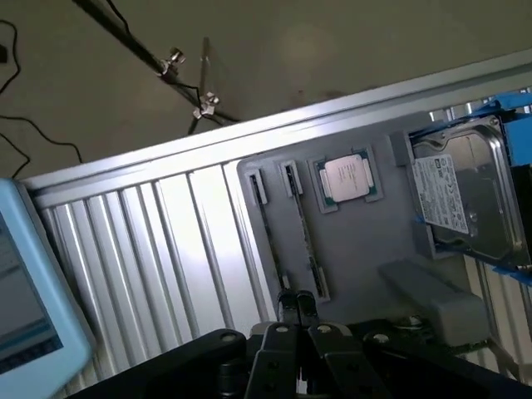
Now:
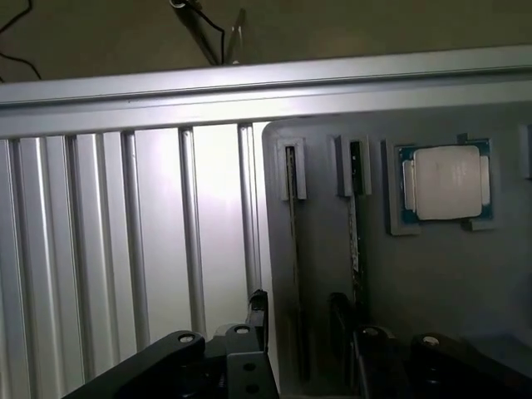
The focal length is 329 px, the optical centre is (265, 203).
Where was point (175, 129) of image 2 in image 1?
[183, 174]
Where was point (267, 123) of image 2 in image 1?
[238, 161]
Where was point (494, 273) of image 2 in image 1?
[387, 224]
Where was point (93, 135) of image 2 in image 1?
[134, 188]
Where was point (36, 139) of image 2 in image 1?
[99, 196]
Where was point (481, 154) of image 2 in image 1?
[363, 158]
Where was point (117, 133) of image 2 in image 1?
[148, 183]
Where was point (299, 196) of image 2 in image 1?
[263, 202]
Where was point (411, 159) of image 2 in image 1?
[324, 168]
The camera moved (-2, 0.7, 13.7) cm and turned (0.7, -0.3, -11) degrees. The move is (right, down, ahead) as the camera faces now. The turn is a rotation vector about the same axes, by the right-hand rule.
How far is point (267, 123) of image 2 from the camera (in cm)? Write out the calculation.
In image 1: (238, 161)
Lens distortion: small
With the camera's turn undone = (238, 161) rotated by (-0.7, 0.3, 11) degrees = (248, 161)
Disparity in y = 161 - 123 = 38 px
Pixels from centre = 161 - 203 = -42 px
Depth = (focal length × move down - pixels from centre × move ahead) / disparity = (329 × 0.7 - (-42) × 13.7) / 38 = (230.3 - (-575.4)) / 38 = 805.7 / 38 = 21.2 cm
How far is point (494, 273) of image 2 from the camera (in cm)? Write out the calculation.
In image 1: (387, 224)
Lens distortion: small
With the camera's turn undone = (387, 224) rotated by (-0.7, 0.3, 11) degrees = (382, 251)
Disparity in x = 382 - 494 = -112 px
Pixels from centre = 382 - 265 = 117 px
Depth = (focal length × move right - pixels from centre × move ahead) / disparity = (329 × (-2) - 117 × 13.7) / (-112) = (-658 - 1602.9) / (-112) = -2260.9 / (-112) = 20.2 cm
